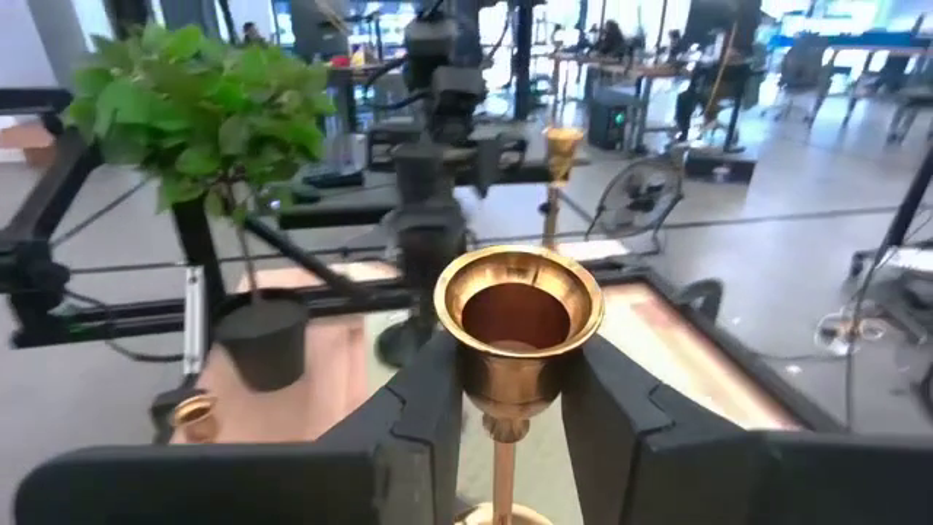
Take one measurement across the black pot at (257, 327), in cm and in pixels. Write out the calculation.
True span ≈ 10.1 cm
Opposite edges: (215, 339), (303, 339)
Apparent span = 303 - 215 = 88 px
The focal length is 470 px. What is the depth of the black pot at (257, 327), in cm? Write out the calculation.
Distance from the camera = focal length × true span / apparent span = 470 × 10.1 / 88 = 53.9 cm
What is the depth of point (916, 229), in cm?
276.2
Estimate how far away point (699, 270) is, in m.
2.744
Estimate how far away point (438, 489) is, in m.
0.064
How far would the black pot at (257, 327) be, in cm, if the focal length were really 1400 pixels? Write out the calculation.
Distance from the camera = focal length × true span / apparent span = 1400 × 10.1 / 88 = 160.7 cm
